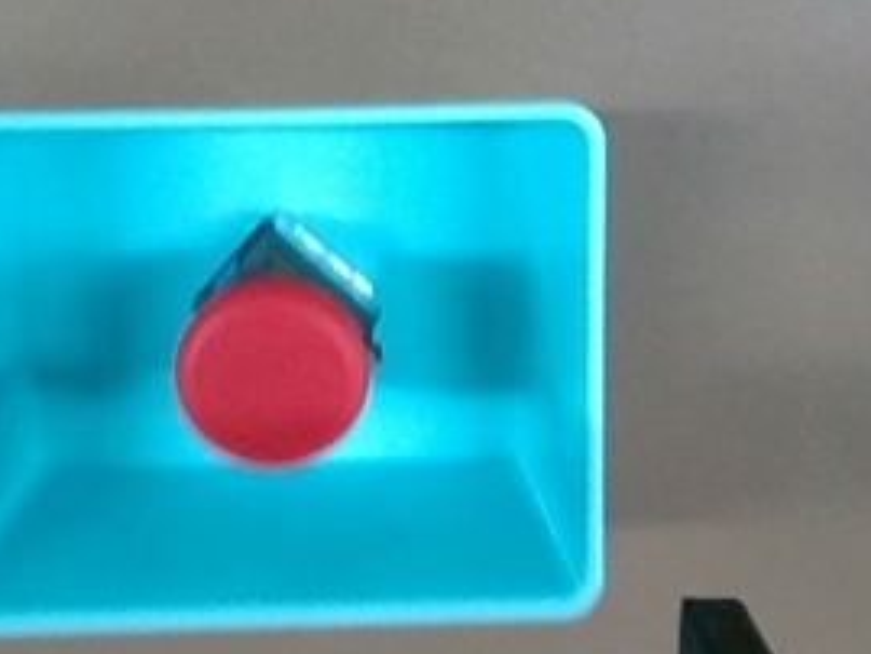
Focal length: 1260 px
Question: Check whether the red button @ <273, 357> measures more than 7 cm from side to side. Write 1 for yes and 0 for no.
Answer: 0

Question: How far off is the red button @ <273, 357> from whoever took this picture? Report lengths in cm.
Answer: Its depth is about 24.4 cm.

